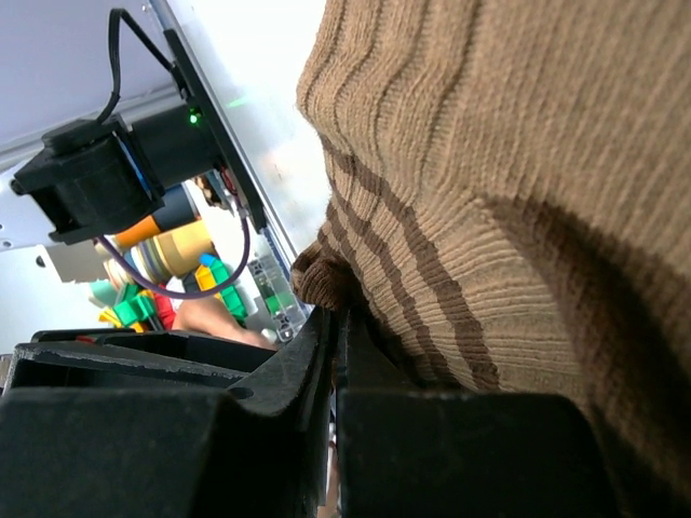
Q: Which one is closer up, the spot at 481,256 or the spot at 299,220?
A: The spot at 481,256.
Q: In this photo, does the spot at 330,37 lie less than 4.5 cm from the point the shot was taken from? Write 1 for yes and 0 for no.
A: 0
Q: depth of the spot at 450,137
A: ~6.3 cm.
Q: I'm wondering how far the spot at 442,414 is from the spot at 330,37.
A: ~7.0 cm.
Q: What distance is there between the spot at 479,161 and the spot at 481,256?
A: ~1.7 cm.
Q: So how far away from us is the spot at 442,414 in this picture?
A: ~3.2 cm.
